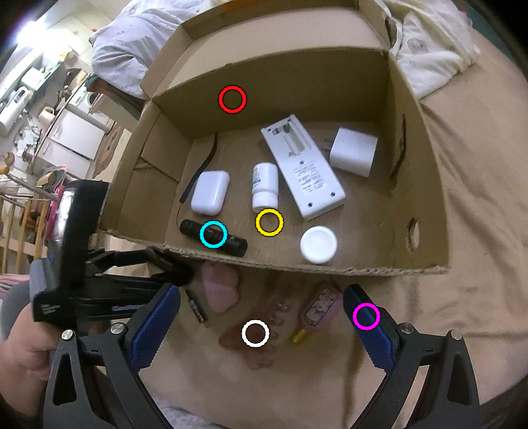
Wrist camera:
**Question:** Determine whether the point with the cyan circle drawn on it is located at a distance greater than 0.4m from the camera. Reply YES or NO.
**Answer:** NO

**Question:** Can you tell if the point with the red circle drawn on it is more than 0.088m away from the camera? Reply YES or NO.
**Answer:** YES

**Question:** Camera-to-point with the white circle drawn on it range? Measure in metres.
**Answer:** 0.180m

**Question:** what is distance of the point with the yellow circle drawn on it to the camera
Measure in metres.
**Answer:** 0.209m

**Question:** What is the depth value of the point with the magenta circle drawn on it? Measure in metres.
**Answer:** 0.080m

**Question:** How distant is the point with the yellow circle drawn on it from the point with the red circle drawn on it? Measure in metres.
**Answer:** 0.152m

